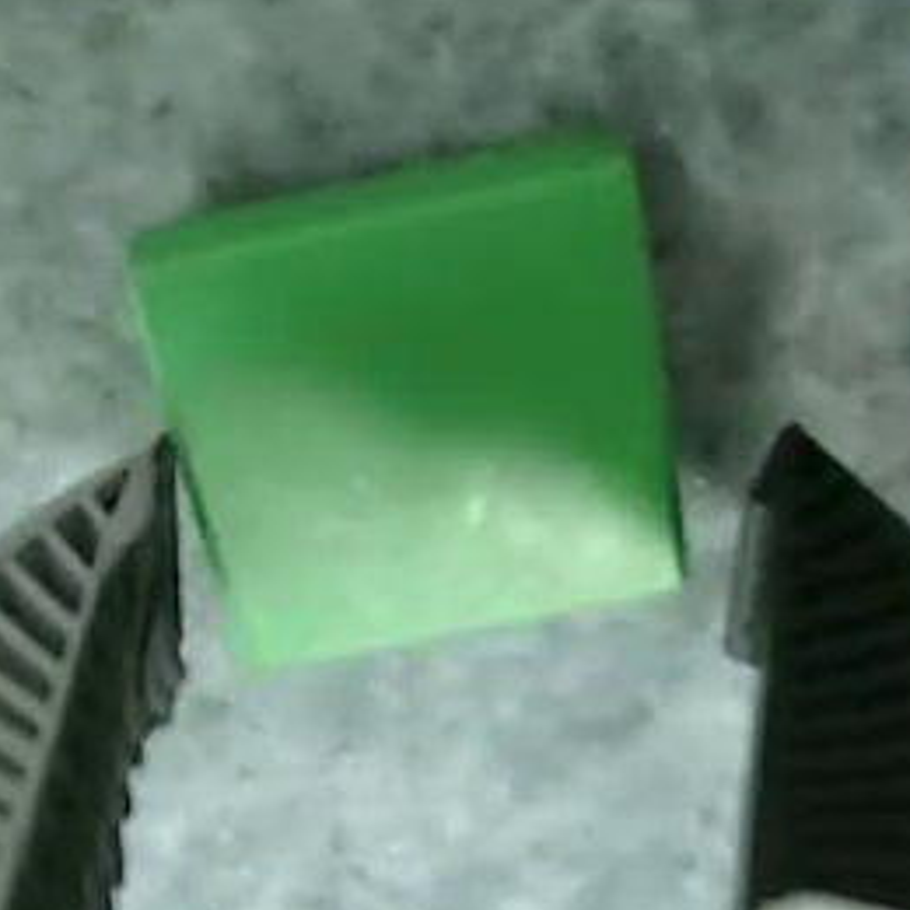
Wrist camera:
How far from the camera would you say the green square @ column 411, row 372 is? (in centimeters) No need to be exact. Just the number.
12
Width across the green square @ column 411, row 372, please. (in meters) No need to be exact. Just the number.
0.04
